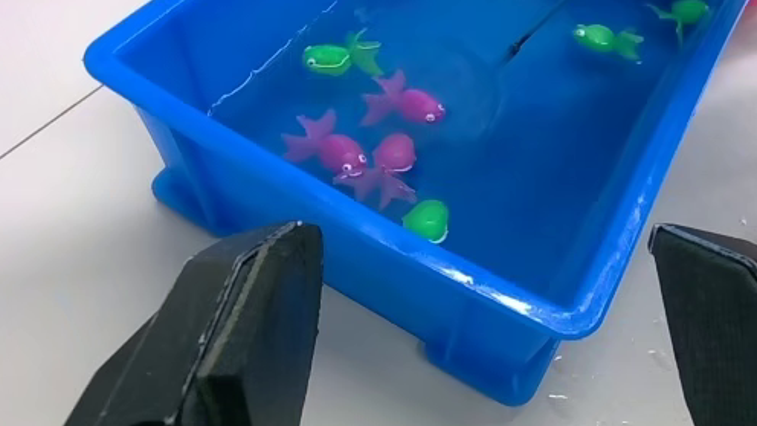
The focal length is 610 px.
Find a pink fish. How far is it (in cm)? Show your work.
Position in the image: (415, 106)
Edges: (363, 98), (430, 96)
Apparent size = √((430 - 363)² + (98 - 96)²) = 67 px
Actual size ≈ 3.2 cm
Depth = focal length · actual size / apparent size = 610 · 3.2 / 67 = 29.1 cm
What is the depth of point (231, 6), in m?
0.240
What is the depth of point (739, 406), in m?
0.074
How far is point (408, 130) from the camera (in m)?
0.288
